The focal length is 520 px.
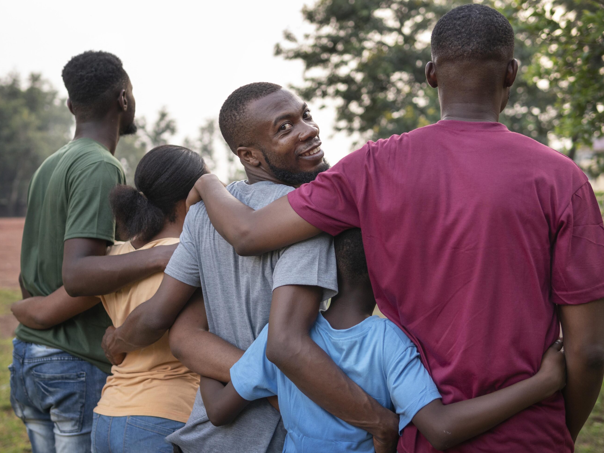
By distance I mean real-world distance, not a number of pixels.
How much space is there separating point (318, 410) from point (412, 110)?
12.0m

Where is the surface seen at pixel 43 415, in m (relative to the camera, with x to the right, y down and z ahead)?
(-1.36, 0.99, 2.73)

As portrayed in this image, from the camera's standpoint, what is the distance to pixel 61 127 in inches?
2434

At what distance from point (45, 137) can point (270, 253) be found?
5485cm

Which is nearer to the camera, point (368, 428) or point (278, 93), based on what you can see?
point (368, 428)

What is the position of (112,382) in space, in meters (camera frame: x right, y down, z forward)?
(-0.83, 0.68, 2.29)

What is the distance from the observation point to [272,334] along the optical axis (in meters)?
1.58

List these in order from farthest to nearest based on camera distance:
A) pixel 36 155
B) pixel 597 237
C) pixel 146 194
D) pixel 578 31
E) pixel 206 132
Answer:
pixel 206 132
pixel 36 155
pixel 578 31
pixel 146 194
pixel 597 237

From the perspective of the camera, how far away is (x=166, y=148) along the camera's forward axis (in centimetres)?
242

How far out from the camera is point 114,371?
2.33m

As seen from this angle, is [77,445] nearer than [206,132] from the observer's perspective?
Yes

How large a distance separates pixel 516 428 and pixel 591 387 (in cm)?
25

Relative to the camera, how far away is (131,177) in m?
38.4

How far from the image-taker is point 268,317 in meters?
1.84

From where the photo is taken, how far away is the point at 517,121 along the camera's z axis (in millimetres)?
15382

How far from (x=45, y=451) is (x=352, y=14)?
15.9 m

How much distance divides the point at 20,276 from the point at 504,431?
2757 mm

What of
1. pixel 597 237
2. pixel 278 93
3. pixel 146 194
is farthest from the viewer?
pixel 146 194

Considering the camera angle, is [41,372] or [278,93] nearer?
[278,93]

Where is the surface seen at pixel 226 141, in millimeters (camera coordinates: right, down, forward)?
(-318, -357, 2179)

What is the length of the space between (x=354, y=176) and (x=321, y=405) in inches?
27.7

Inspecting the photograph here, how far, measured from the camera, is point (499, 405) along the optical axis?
4.66 ft

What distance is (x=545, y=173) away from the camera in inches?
56.8
